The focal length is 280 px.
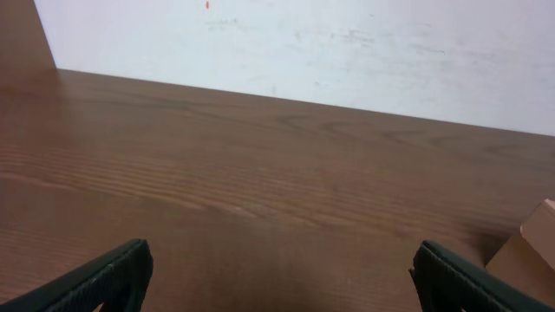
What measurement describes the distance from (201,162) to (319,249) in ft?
0.679

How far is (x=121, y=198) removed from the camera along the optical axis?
0.332 meters

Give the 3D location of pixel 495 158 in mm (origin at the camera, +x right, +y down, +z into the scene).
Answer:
(386, 3, 500)

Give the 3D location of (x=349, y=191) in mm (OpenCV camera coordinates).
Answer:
(94, 47, 384)

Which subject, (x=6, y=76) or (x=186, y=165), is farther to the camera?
(x=6, y=76)

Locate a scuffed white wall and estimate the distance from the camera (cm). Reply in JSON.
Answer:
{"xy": [347, 53], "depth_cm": 54.1}

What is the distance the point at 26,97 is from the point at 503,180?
84.2cm

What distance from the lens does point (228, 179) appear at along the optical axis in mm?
379

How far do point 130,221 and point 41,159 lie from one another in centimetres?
18.5

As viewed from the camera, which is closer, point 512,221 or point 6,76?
point 512,221

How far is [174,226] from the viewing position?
30.5 cm

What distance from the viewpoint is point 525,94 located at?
546 mm

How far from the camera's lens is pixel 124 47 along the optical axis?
1.962ft

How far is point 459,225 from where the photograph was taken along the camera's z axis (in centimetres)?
35.0

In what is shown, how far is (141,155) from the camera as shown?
0.404 meters

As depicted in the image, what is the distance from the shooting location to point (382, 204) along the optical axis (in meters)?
0.369

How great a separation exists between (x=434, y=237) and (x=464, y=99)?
0.368 meters
